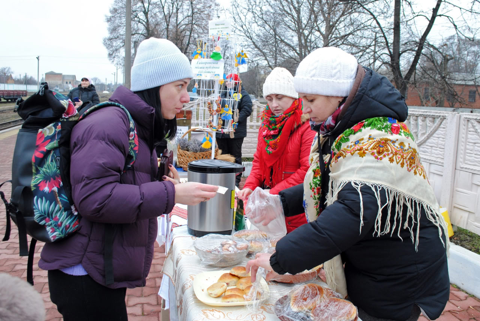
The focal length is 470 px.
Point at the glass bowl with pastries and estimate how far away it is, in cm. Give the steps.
Pixel: (221, 250)
Endpoints: (193, 246), (248, 252)
Size in pixels = sqrt((248 - 193)**2 + (252 - 246)**2) = 55 px
Actual size ~ 24.0 cm
Depth = focal length * actual size / size in pixels = 470 * 24.0 / 55 = 205.1 cm
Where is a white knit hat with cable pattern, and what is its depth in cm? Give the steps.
Pixel: (326, 73)
Endpoints: (293, 79), (357, 66)
Size in pixels = sqrt((357 - 293)**2 + (79 - 66)**2) = 65 px
Actual size ~ 23.9 cm
Depth = focal length * actual size / size in pixels = 470 * 23.9 / 65 = 172.8 cm
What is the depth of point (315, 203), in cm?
183.9
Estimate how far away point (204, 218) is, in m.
2.316
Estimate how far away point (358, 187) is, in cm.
154.9
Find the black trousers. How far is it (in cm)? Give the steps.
Pixel: (86, 298)
Endpoints: (48, 286), (126, 312)
Size in pixels = sqrt((126 - 48)**2 + (312 - 286)**2) = 82 px
Actual size ~ 31.1 cm
Depth = focal length * actual size / size in pixels = 470 * 31.1 / 82 = 178.3 cm
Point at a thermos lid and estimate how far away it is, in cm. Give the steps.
Pixel: (214, 166)
Endpoints: (188, 165), (244, 168)
Size in pixels = sqrt((244 - 188)**2 + (168 - 165)**2) = 56 px
Actual size ~ 27.1 cm
Depth = focal length * actual size / size in pixels = 470 * 27.1 / 56 = 227.4 cm
